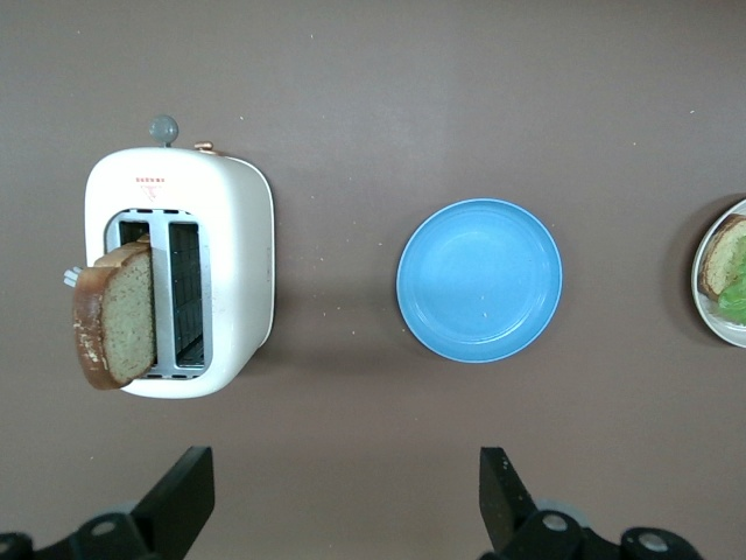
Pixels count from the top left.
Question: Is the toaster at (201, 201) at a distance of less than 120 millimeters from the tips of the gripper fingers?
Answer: No

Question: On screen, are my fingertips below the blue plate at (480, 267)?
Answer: Yes

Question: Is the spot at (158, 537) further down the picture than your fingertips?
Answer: Yes

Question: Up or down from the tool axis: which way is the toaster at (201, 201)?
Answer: Up

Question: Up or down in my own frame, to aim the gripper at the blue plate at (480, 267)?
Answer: Up

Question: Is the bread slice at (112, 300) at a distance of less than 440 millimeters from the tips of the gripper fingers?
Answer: Yes

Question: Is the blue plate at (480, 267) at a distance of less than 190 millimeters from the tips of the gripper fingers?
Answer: No

